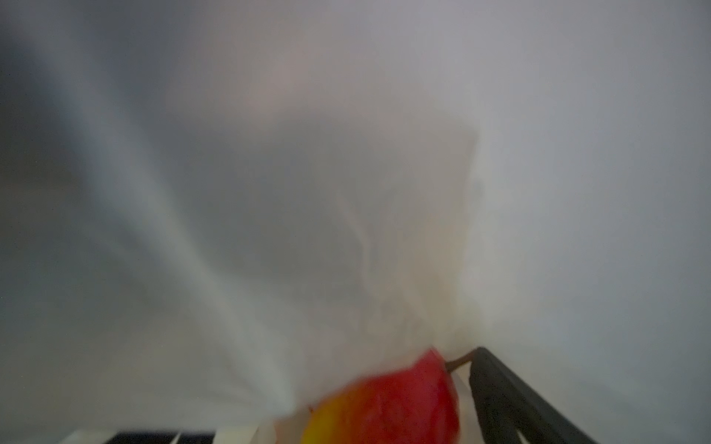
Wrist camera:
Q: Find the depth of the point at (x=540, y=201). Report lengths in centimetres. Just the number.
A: 17
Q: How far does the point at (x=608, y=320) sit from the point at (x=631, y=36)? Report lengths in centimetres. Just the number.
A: 24
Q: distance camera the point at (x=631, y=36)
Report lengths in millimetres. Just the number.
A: 222
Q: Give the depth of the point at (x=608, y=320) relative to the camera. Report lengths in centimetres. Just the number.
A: 15
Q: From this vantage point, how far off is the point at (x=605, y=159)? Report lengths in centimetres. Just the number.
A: 18
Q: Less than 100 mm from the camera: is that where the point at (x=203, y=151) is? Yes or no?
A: No.
